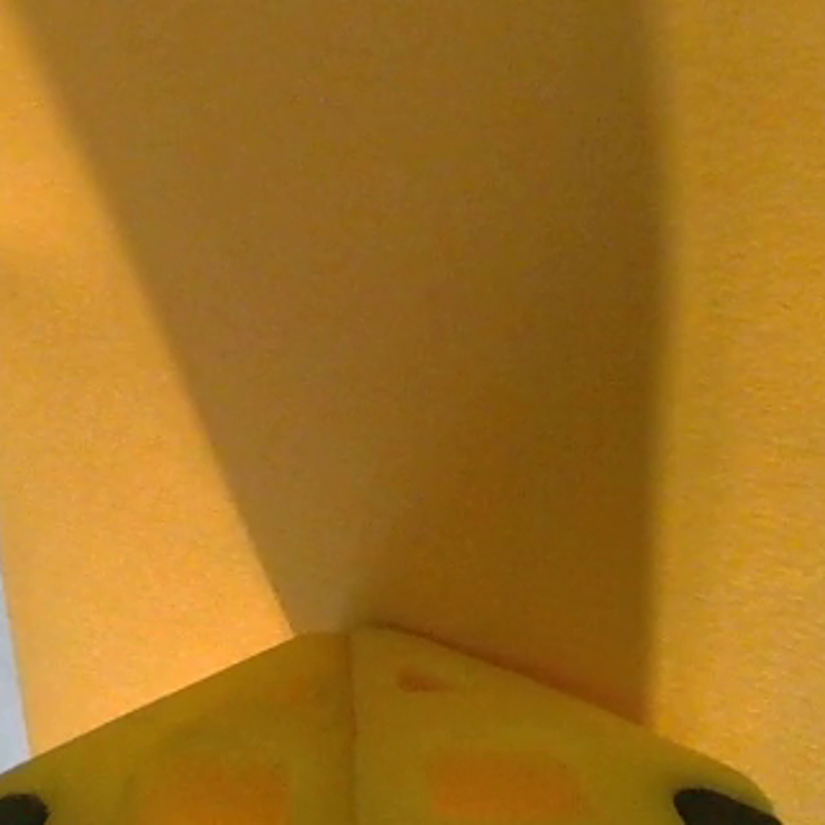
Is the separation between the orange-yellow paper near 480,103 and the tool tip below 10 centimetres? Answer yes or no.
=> yes
